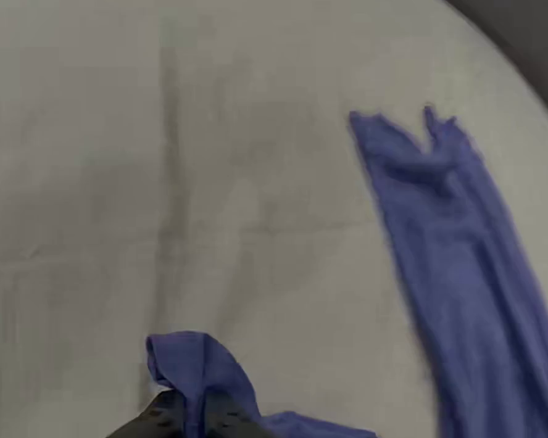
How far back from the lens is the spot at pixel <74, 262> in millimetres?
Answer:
168
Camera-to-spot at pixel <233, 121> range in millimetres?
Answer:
265
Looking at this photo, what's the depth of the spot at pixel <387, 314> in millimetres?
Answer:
227
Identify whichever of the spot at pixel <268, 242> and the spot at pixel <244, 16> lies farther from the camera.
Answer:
spot at pixel <244, 16>
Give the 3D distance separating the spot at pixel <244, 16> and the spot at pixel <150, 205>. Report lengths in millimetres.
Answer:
292
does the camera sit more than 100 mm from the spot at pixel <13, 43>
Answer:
Yep.
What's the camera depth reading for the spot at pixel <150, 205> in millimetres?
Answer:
203
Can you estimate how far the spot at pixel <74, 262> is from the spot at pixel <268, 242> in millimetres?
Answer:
118
